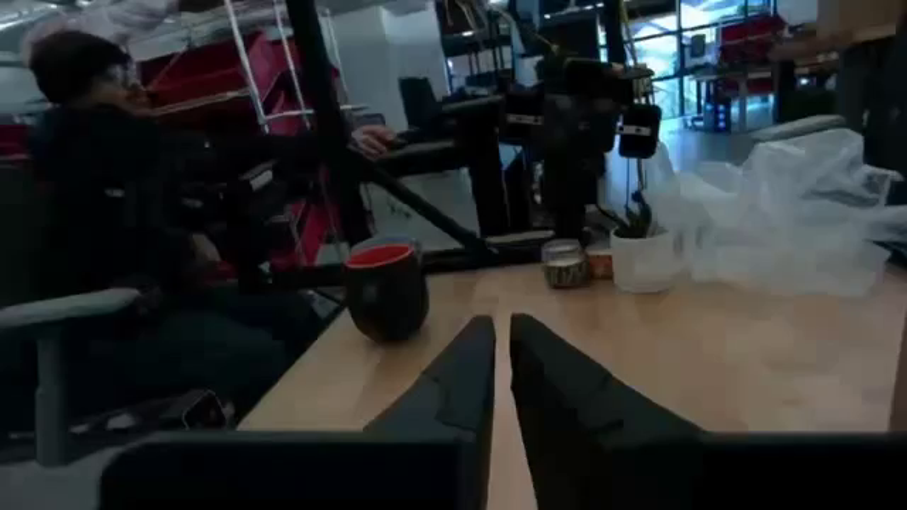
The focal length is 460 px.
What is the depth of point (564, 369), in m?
0.076
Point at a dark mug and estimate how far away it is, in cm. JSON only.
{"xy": [386, 278], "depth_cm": 55.6}
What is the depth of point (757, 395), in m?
0.367
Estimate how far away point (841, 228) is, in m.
0.545
